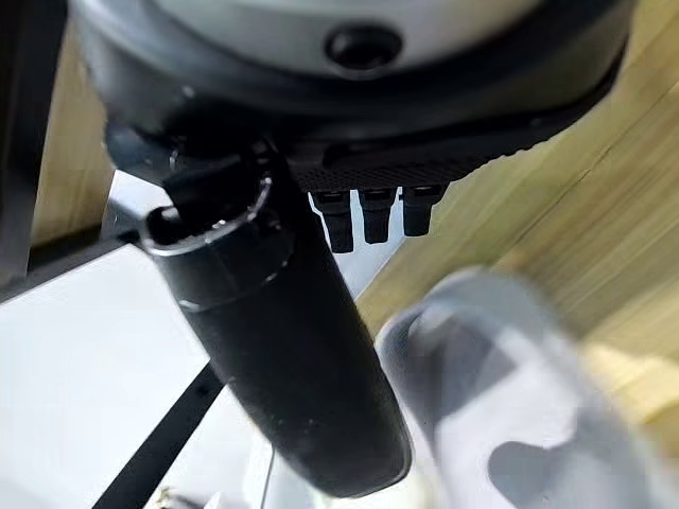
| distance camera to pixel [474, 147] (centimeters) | 6.1 |
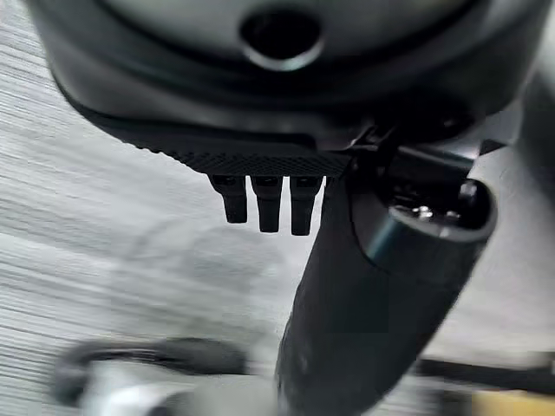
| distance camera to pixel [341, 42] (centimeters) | 4.2 |
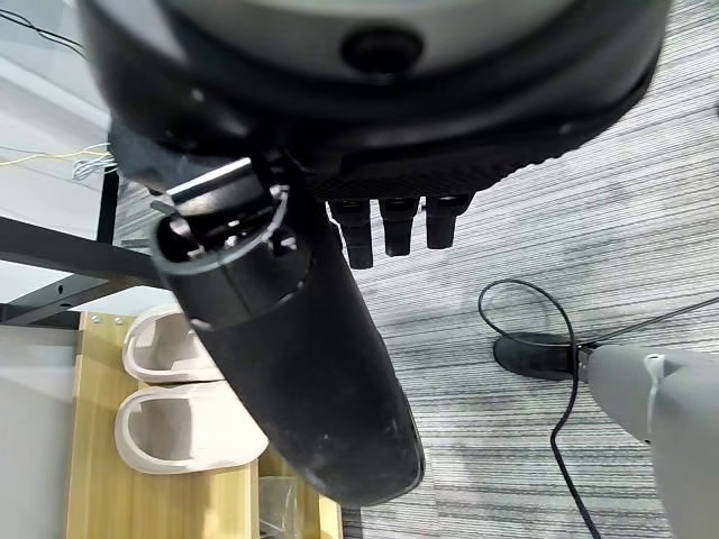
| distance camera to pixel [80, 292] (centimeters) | 33.0 |
